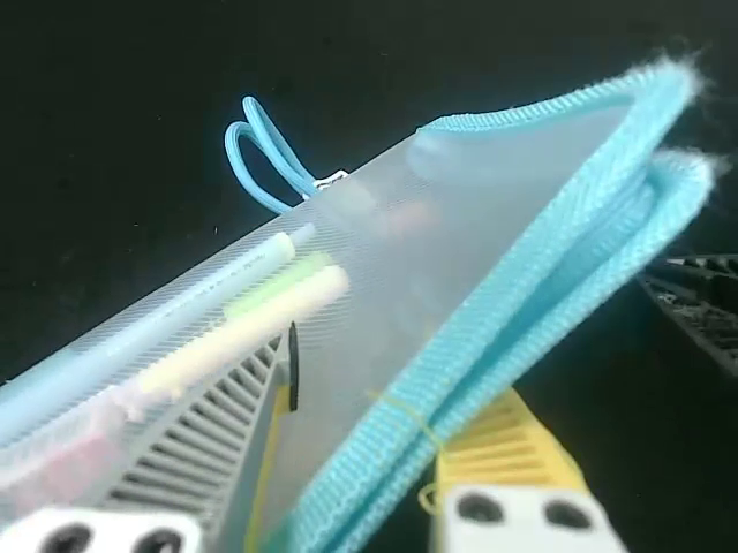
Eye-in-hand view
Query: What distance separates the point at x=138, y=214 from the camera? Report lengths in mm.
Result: It's about 251 mm away.
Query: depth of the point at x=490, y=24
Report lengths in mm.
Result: I'd say 370 mm.
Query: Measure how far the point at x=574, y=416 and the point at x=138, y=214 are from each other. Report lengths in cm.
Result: 20.9 cm or so.
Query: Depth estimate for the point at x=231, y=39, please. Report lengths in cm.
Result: It's 33.3 cm away.
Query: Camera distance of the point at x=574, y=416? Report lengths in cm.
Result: Estimated at 19.7 cm.
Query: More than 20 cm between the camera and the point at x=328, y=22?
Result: yep
